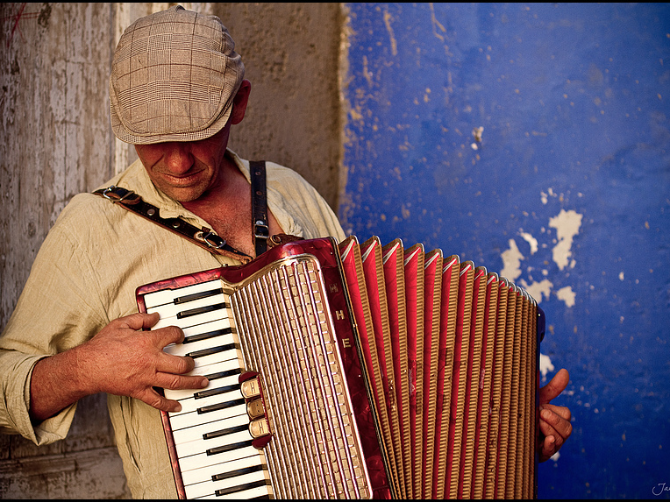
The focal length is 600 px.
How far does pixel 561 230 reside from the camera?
2.38 metres

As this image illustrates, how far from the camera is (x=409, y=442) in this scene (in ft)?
3.97

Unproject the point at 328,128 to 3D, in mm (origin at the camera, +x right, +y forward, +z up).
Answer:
(-32, 2863, 586)

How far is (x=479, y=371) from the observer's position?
4.46ft

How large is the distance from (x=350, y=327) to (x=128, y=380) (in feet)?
1.69

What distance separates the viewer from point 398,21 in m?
2.70

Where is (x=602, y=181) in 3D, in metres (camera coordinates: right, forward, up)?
(1.03, 2.33, 0.27)

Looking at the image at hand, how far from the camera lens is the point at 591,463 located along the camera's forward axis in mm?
2342

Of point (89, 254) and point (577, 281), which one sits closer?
point (89, 254)

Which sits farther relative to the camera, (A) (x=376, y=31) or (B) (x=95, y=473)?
(A) (x=376, y=31)

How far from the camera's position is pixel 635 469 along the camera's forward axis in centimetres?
230

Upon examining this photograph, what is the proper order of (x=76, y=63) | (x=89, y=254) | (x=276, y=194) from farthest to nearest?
(x=76, y=63)
(x=276, y=194)
(x=89, y=254)

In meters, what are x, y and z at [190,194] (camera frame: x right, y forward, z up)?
(-0.38, 1.57, 0.15)

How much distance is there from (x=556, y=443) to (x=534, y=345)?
0.91 ft

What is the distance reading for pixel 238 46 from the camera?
252 centimetres

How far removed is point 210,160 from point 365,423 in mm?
797

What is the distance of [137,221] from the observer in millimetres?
1559

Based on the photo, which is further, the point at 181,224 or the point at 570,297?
the point at 570,297

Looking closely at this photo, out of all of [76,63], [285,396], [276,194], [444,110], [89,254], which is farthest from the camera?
[444,110]

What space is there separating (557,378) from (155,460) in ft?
3.60

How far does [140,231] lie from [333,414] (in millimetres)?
740

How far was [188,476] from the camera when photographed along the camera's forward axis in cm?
124

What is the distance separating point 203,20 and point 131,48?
0.19 m
